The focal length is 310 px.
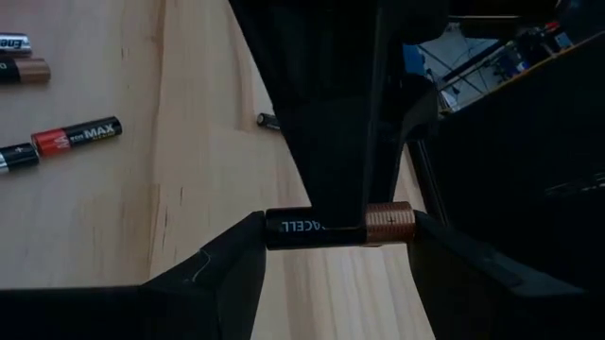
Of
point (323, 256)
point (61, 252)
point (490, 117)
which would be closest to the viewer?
point (61, 252)

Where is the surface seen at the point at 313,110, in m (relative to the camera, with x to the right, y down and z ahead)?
(0.002, -0.016, 0.079)

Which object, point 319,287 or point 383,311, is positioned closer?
point 319,287

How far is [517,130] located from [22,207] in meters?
1.613

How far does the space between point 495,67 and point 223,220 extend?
4354 mm

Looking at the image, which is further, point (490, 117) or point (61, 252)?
point (490, 117)

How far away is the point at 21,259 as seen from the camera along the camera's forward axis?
6.63 inches

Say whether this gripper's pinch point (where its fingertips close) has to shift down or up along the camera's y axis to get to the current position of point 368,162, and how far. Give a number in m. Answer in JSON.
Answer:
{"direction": "up", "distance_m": 0.021}

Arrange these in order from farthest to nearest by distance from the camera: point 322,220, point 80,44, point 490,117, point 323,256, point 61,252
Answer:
point 490,117, point 323,256, point 80,44, point 61,252, point 322,220

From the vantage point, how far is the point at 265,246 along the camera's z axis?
9.6 centimetres

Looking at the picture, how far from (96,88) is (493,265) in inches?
10.65

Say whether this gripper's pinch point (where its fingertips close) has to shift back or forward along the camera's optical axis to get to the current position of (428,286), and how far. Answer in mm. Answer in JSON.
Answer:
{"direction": "back", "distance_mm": 24}

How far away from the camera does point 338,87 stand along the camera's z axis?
0.247 feet

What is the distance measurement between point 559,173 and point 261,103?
1.347 m

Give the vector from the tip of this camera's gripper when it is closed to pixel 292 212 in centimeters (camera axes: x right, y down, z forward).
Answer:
(-1.5, -0.6, -1.0)

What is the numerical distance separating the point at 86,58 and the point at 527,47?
3.142m

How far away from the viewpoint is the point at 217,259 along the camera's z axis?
68mm

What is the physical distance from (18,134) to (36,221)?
0.187ft

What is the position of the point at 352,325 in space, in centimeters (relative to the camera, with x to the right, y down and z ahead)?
(4.5, 14.8, 29.5)

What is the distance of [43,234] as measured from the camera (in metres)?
0.178

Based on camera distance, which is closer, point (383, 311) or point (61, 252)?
point (61, 252)

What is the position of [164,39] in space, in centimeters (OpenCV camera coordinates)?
(-13.3, -12.5, 28.5)

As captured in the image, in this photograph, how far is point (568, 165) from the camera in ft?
3.830

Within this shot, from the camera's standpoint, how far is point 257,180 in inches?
11.46

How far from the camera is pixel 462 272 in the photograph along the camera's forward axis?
0.229ft

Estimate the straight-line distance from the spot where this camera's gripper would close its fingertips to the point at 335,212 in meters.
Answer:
0.024

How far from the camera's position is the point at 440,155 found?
5.322ft
